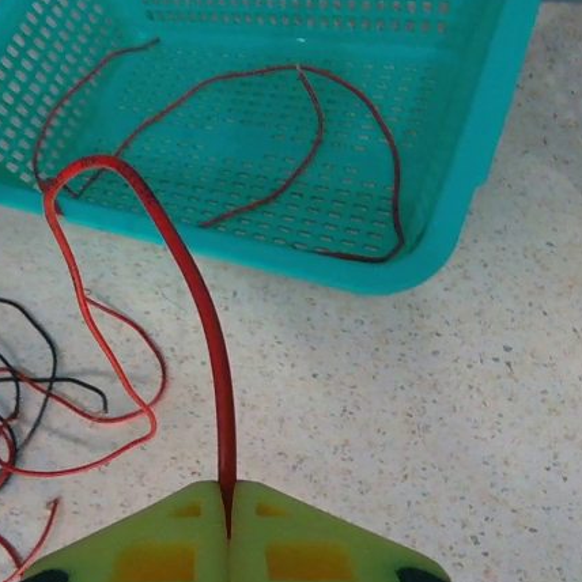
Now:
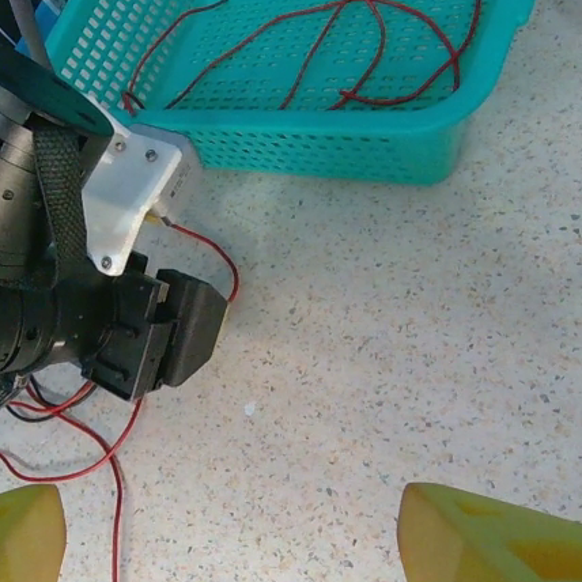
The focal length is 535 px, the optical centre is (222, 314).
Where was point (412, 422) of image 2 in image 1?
hidden
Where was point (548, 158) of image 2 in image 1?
[484, 281]
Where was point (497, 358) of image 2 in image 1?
[430, 492]
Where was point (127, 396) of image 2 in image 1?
moved
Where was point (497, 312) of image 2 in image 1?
[431, 442]
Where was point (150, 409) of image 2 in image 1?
[66, 515]
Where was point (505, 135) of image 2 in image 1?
hidden
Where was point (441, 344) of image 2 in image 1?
[376, 472]
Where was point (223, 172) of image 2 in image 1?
[151, 244]
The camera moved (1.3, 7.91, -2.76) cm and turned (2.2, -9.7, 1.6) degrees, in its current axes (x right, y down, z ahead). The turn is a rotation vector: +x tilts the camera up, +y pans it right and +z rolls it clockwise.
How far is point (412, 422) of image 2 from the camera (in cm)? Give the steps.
In image 1: hidden, so can't triangulate
Estimated depth ~ 29.6 cm
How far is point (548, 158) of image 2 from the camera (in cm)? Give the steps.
In image 1: (484, 281)
Lens distortion: small
With the camera's turn undone = (484, 281) rotated by (-2.2, 9.7, -1.6) degrees = (606, 290)
Disparity in y = 290 - 158 = 132 px
Pixels from centre = 290 - 314 = -24 px
Depth = (focal length * move down - pixels from centre * move ahead) / disparity = (535 * 7.91 - (-24) * (-2.76)) / 132 = (4231.85 - 66.24) / 132 = 4165.61 / 132 = 31.6 cm
